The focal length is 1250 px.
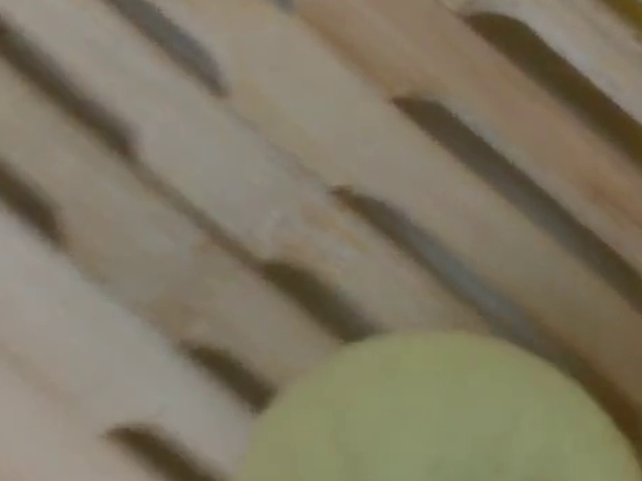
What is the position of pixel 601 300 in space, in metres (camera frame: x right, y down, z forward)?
(0.038, 0.008, 0.168)

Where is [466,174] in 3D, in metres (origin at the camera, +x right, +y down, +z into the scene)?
(0.020, -0.009, 0.171)

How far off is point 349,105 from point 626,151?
38mm

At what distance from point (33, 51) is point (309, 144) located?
0.124 feet

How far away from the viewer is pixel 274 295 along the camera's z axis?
0.546 ft

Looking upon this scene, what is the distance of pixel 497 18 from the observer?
0.572ft

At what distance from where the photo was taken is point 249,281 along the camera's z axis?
16.6 cm

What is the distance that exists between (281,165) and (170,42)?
0.022 m

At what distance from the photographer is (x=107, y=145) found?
0.168 metres

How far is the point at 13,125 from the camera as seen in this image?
0.549 ft

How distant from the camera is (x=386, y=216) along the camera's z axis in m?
0.169

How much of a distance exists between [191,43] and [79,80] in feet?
0.051

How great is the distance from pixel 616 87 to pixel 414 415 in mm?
70

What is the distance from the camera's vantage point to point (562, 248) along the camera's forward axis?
0.170 m

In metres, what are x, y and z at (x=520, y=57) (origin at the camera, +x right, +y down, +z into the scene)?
(0.027, -0.025, 0.174)

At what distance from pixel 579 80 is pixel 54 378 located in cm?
8.1

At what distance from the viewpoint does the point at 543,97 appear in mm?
173

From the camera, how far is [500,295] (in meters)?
0.168
